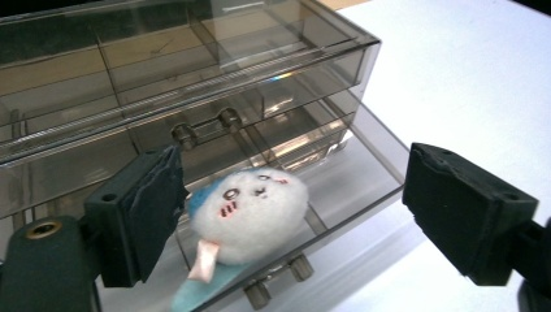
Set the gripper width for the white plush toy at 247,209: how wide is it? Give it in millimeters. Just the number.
59
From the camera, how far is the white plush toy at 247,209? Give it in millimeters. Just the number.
132
